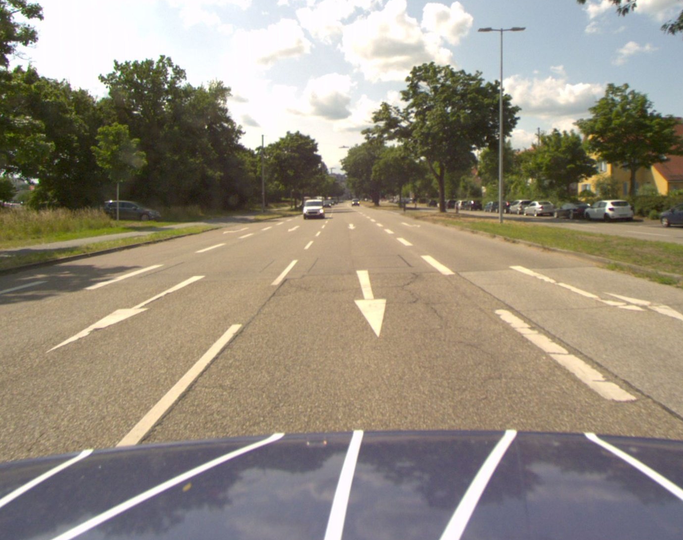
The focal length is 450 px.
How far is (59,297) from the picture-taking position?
911 cm

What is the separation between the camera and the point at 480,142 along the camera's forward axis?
3394 cm

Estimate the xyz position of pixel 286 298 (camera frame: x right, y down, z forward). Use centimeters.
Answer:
(-95, 47, 818)

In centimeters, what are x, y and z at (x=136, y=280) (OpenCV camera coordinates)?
(-473, 18, 1083)

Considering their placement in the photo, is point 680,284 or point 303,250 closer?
point 680,284

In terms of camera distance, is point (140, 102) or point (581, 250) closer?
point (581, 250)

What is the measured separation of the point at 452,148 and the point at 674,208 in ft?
47.9

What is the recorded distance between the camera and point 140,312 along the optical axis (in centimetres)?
757

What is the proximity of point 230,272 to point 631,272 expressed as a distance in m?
8.84

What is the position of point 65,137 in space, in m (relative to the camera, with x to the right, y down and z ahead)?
(-20.26, -9.81, 33.06)

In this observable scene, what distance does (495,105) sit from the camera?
3386cm

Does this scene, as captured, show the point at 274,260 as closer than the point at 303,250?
Yes

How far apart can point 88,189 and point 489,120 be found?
3326 cm

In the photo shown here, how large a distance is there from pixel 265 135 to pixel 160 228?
29.6m

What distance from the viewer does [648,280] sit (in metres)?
8.14

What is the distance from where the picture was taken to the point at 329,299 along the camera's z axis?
26.4 ft

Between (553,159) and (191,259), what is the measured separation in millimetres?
38292

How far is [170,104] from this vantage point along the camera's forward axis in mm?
46718

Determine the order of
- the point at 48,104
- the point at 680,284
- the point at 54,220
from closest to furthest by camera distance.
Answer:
the point at 680,284
the point at 54,220
the point at 48,104

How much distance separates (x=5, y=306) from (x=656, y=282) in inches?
456

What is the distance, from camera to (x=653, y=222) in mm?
28559

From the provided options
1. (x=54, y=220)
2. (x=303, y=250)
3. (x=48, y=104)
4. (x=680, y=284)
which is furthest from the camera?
(x=48, y=104)

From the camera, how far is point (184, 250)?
56.7ft
